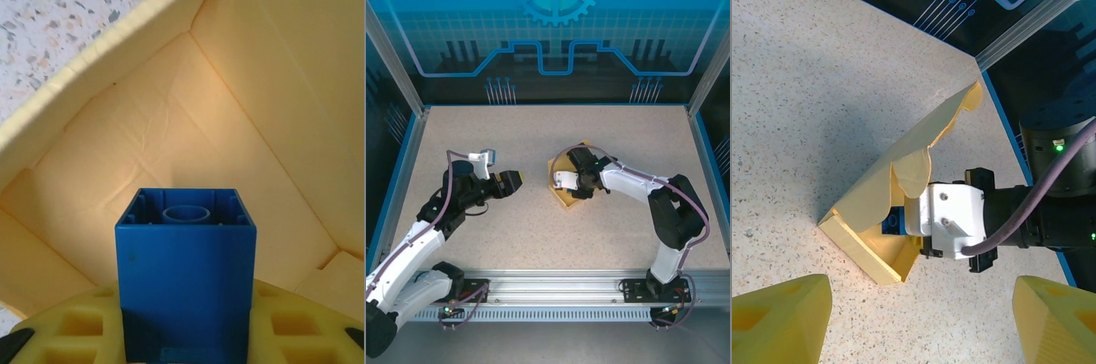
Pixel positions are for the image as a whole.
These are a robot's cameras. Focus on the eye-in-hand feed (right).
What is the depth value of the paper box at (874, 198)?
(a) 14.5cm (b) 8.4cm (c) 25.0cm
c
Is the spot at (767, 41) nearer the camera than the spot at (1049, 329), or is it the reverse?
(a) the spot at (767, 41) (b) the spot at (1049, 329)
b
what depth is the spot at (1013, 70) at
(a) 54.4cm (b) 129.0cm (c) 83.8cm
c
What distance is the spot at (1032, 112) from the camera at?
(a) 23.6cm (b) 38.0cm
a
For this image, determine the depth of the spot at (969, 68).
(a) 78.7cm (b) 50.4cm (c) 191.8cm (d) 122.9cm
a
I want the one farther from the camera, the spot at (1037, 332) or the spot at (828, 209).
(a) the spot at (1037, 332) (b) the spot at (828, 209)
b
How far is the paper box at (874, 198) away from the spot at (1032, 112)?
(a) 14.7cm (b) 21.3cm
a
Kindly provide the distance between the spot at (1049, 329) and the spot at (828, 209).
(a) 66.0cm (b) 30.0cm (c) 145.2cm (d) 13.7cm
b
